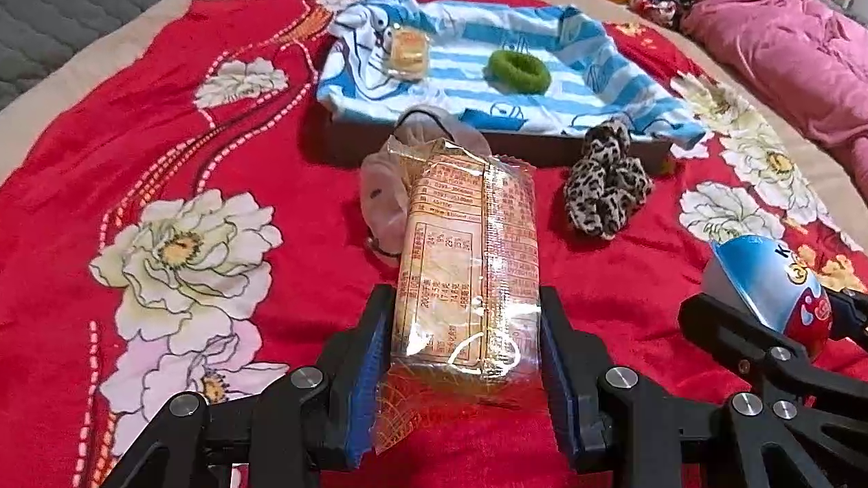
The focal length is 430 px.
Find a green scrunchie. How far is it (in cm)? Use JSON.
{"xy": [516, 71], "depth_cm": 42.1}
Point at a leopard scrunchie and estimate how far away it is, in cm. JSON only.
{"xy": [605, 187], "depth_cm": 29.0}
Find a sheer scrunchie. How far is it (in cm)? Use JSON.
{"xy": [382, 189], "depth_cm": 25.5}
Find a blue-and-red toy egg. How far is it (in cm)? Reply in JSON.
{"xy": [768, 289], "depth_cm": 11.7}
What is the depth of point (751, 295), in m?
0.12
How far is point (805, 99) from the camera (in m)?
0.55
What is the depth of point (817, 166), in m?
0.48
